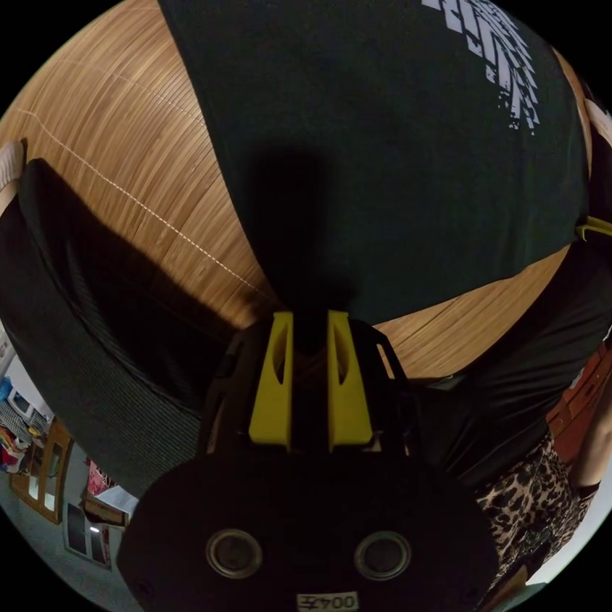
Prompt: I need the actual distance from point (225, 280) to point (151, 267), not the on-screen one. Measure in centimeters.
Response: Close to 7.9 centimeters.

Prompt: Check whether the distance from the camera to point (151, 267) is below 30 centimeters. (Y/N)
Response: Y

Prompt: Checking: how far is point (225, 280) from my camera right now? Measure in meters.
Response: Its depth is about 0.188 meters.

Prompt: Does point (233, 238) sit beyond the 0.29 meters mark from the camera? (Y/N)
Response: N

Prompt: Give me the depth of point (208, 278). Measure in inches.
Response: It's about 7.3 inches away.

